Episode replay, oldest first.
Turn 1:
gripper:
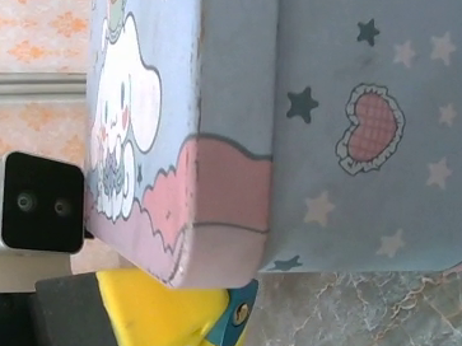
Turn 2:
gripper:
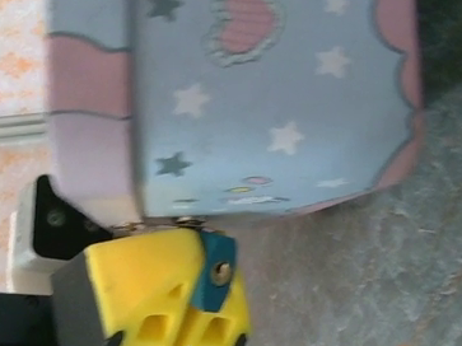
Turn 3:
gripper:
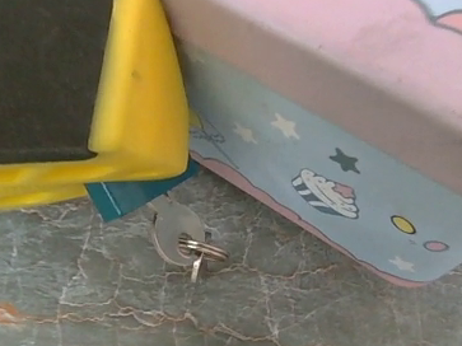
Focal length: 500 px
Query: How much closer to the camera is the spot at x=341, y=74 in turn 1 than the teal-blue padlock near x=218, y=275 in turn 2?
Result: 0.058 meters
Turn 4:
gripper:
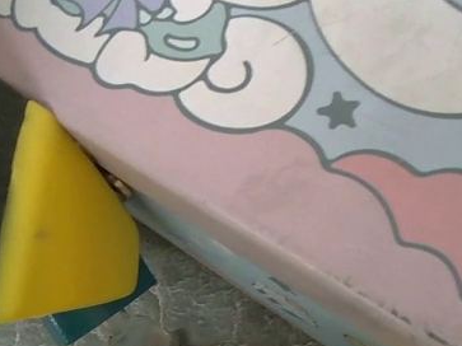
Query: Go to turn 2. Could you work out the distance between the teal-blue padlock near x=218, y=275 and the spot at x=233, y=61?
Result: around 0.077 meters
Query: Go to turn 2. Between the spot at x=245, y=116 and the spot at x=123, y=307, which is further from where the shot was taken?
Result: the spot at x=123, y=307
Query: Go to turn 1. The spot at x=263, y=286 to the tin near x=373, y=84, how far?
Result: around 0.184 meters
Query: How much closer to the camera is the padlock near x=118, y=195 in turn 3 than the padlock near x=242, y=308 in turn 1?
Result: 0.063 meters
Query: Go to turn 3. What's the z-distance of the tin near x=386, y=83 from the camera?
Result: around 0.072 meters
